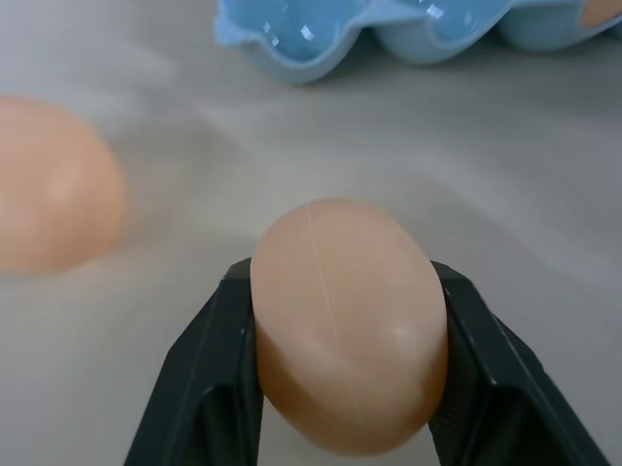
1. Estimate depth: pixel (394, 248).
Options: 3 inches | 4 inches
3 inches
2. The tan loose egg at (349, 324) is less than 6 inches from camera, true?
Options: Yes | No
Yes
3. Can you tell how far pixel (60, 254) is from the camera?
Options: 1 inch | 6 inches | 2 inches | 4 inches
4 inches
